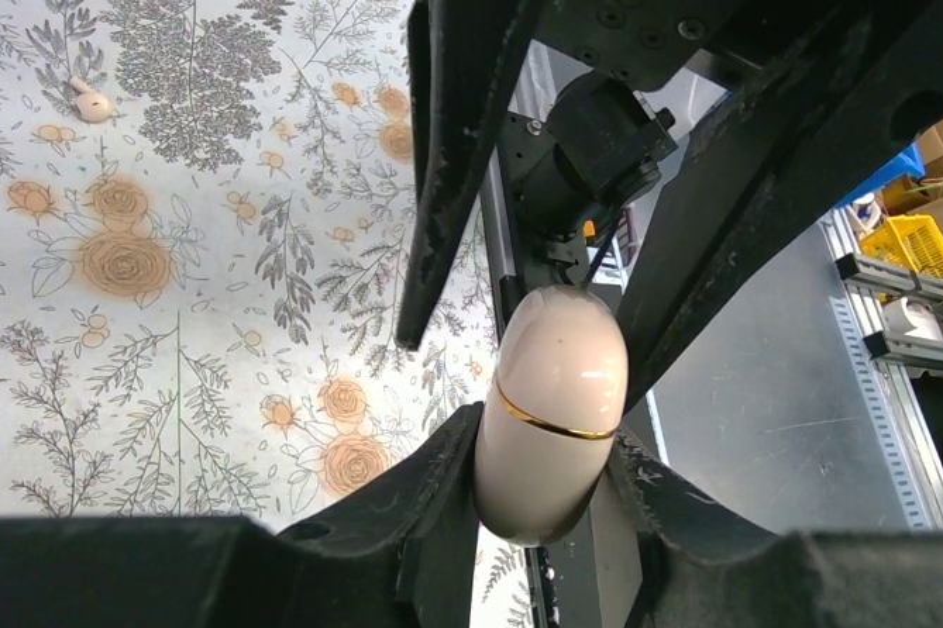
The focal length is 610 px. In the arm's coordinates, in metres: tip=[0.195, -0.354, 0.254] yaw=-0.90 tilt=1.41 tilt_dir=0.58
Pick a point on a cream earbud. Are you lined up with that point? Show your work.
Cream earbud: at (560, 379)
Spot straight below the gripper: (535, 420)
Error right in the image ≈ -0.023 m (measured parallel to the ground, though from here the point appears right of the landing spot)
Error up in the image ≈ -0.015 m (measured parallel to the ground, though from here the point appears above the landing spot)
Image right, in the arm's axes = (cos(yaw), sin(yaw)) = (cos(-0.90), sin(-0.90)) = (0.622, -0.783)
Image up, in the arm's axes = (-sin(yaw), cos(yaw)) = (0.783, 0.622)
Move = error right × image right + error up × image up = -0.023 × (0.622, -0.783) + (-0.015) × (0.783, 0.622) = (-0.026, 0.009) m
Goal = tip + move = (0.195, -0.354) + (-0.026, 0.009) = (0.169, -0.345) m
Length of the move = √((-0.026)² + 0.009²) = 0.028 m
Lined up (within 0.02 m)? 0.028 ≥ 0.02, so no
